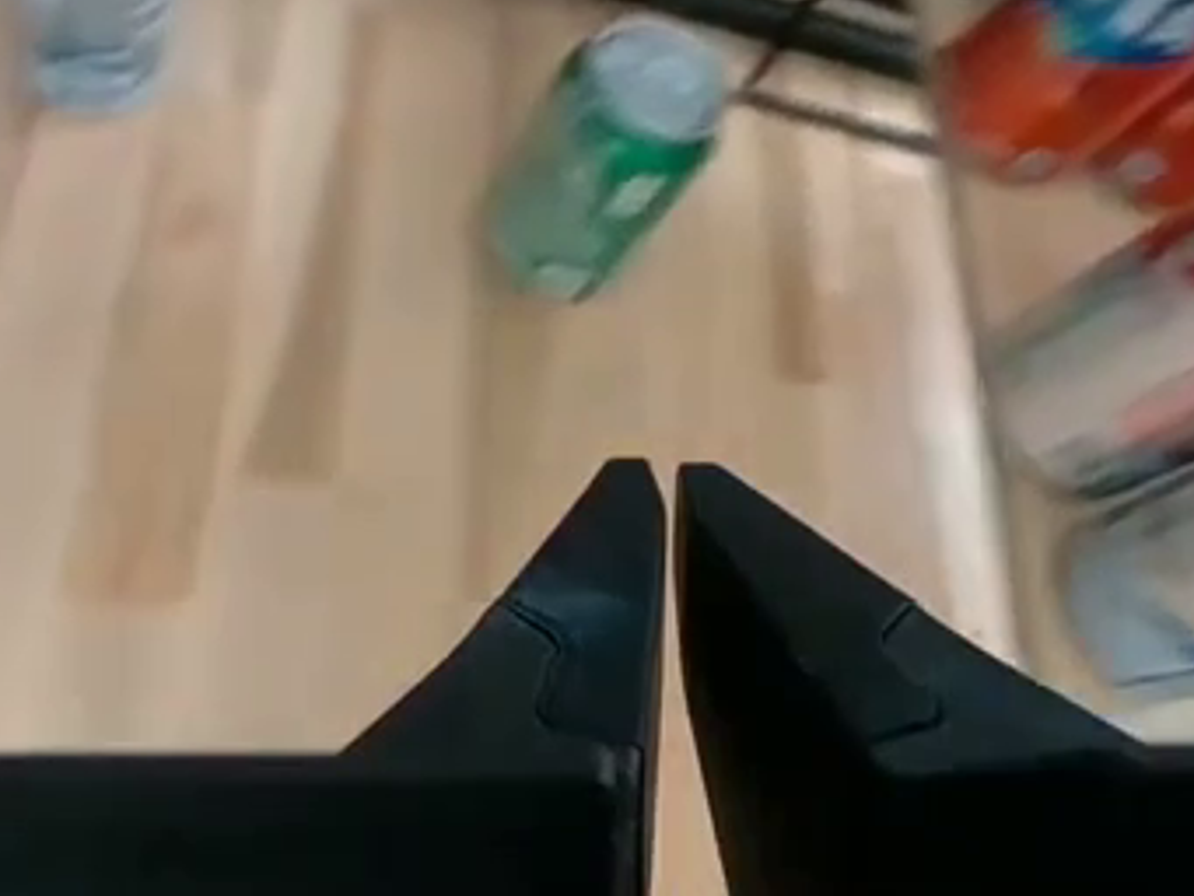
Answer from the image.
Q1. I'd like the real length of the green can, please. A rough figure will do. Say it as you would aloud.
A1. Twelve centimetres.

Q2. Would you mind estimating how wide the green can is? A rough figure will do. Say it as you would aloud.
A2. Six centimetres.

